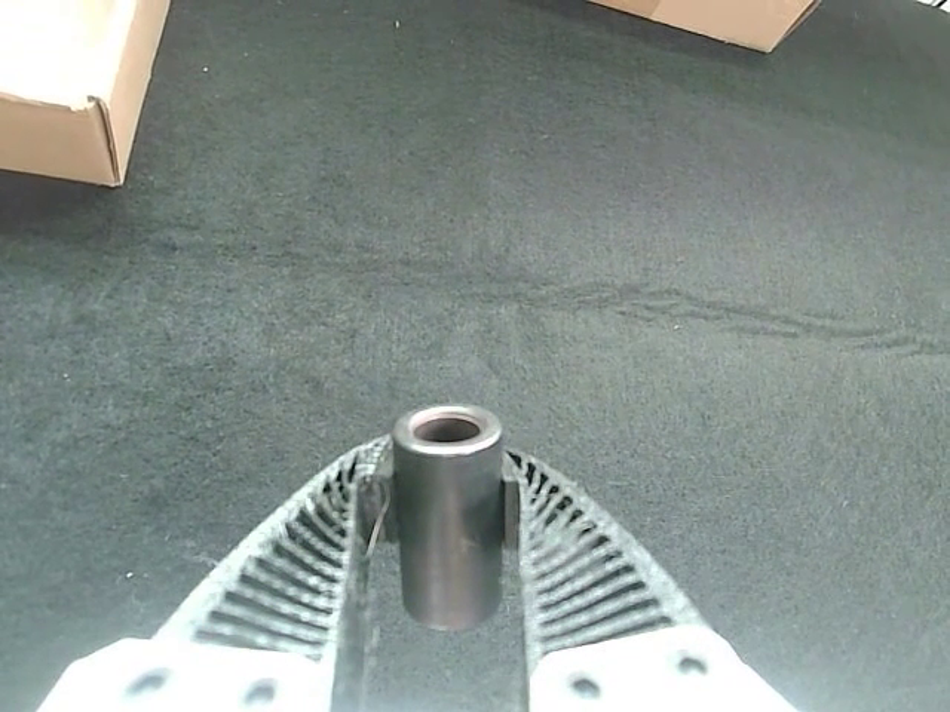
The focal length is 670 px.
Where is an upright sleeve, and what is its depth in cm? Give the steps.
Location: (444, 519)
Edge pixels: (446, 405), (450, 629)
Size in pixels = sqrt((450 - 446)^2 + (629 - 405)^2) = 224 px
Physical size ≈ 4.2 cm
Depth = focal length * physical size / size in pixels = 670 * 4.2 / 224 = 12.6 cm
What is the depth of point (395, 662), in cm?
20.0
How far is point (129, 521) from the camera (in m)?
0.20
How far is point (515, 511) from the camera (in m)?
0.12
